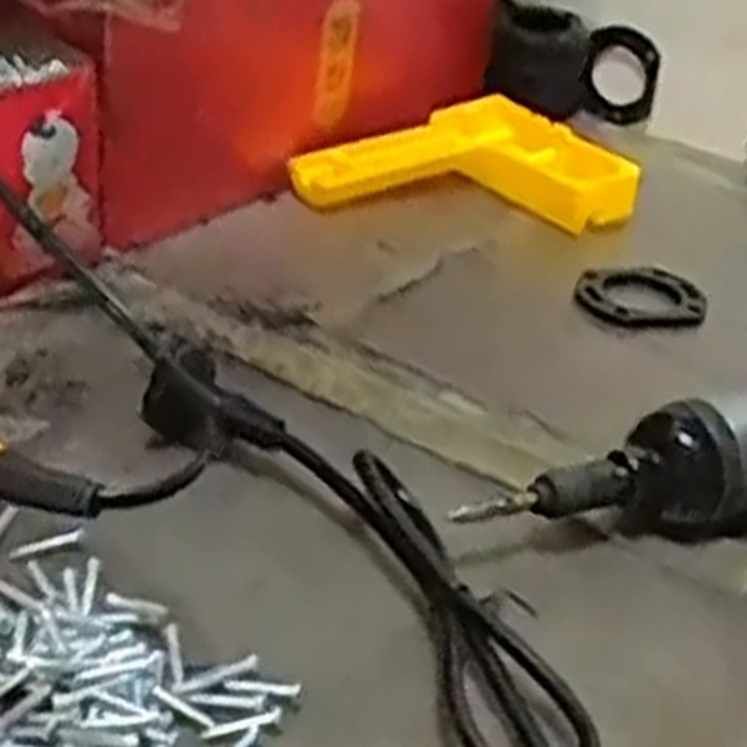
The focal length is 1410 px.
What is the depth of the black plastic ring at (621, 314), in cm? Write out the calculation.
Edge pixels: (573, 296), (706, 297)
Real span ~ 5.9 cm
Apparent span = sqrt((706 - 573)**2 + (297 - 296)**2) = 133 px
Distance = focal length * real span / apparent span = 1410 * 5.9 / 133 = 62.5 cm
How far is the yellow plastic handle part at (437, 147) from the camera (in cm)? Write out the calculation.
Edge pixels: (289, 160), (638, 195)
Real span ~ 18.1 cm
Apparent span = sqrt((638 - 289)**2 + (195 - 160)**2) = 351 px
Distance = focal length * real span / apparent span = 1410 * 18.1 / 351 = 72.7 cm
